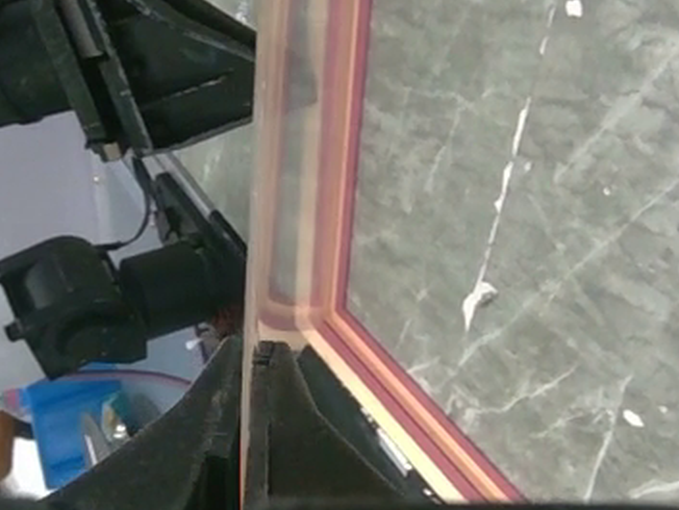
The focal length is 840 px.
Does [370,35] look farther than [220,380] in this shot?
Yes

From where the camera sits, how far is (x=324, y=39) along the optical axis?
1.238 feet

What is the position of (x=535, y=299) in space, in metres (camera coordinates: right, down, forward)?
(0.075, 0.017, 0.329)

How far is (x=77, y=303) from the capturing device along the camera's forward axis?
0.53m

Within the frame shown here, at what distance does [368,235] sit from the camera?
426 millimetres

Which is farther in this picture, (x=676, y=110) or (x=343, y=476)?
(x=676, y=110)

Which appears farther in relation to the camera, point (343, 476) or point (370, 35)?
point (370, 35)

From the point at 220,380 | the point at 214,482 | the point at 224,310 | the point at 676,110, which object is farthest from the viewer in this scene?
the point at 224,310

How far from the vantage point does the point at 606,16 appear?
264 mm

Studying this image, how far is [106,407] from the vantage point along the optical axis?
1.02 metres

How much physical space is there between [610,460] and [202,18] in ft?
0.84

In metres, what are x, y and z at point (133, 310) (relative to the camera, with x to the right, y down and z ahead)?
(-0.140, 0.038, 0.557)

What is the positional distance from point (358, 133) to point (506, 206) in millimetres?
106

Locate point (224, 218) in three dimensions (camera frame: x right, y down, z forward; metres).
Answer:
(-0.083, -0.026, 0.593)

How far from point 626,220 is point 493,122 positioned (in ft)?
0.22

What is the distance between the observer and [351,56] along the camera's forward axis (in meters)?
0.39

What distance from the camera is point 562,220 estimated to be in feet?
1.00

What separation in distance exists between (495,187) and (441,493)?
0.527 ft

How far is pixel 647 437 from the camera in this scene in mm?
298

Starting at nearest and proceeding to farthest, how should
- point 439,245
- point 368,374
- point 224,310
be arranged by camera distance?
point 439,245
point 368,374
point 224,310

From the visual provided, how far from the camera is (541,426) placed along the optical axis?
1.140 feet

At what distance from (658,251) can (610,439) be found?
8.1cm

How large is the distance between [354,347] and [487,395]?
102 mm
